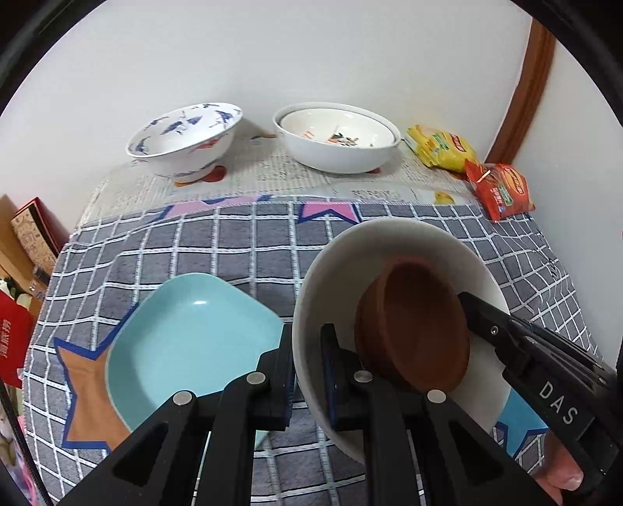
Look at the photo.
Does the gap between the lens and the blue-patterned bowl at (x=183, y=140) exceed 70 centimeters? No
More than 5.6 centimeters between the camera and the small brown dish at (x=417, y=327)? Yes
How far is the blue-patterned bowl at (x=183, y=140) from the large white bowl at (x=335, y=156) (centimeters)? Reply in plain English. Best guess: 27.0 centimeters.
depth of the large white bowl at (x=335, y=156)
I need it in centimeters. Reply in plain English. 27.5 centimeters, roughly.
Which is nearest the camera out of the light blue square plate at (x=187, y=339) and the spot at pixel (x=289, y=81)? Reply in plain English. I'd say the light blue square plate at (x=187, y=339).
Out of the spot at pixel (x=475, y=376) and the spot at pixel (x=254, y=116), which one is the farther away? Reply in plain English. The spot at pixel (x=254, y=116) is farther.
